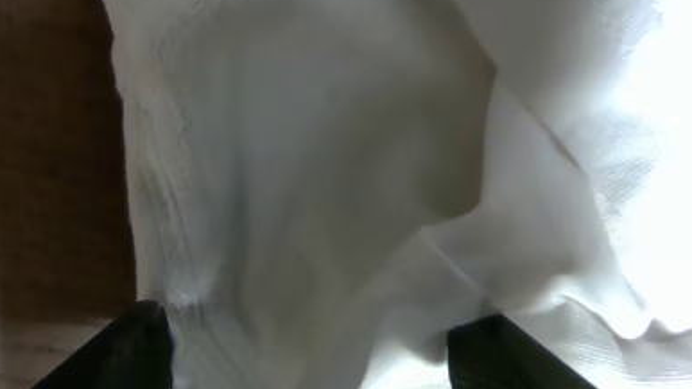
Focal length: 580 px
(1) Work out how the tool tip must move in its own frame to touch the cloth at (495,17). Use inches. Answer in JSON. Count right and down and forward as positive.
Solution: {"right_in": 1.1, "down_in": -1.9, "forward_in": 0.5}
